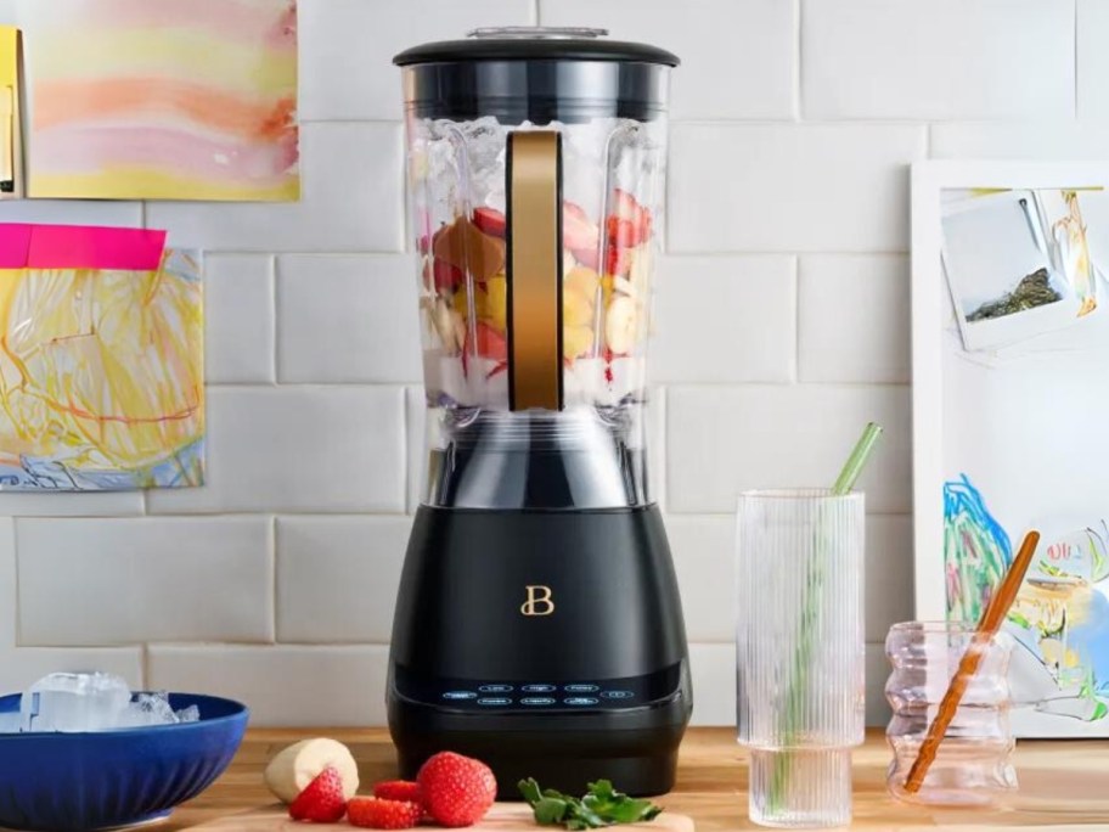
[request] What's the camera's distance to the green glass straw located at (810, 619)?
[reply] Approximately 142.4 centimetres.
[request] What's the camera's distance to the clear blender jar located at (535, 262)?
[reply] Approximately 141.2 centimetres.
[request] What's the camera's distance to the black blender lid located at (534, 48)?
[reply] Approximately 145.3 centimetres.
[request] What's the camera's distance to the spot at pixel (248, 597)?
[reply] Approximately 169.1 centimetres.
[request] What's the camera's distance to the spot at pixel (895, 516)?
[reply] Approximately 169.9 centimetres.
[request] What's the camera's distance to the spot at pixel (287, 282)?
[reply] Approximately 168.6 centimetres.
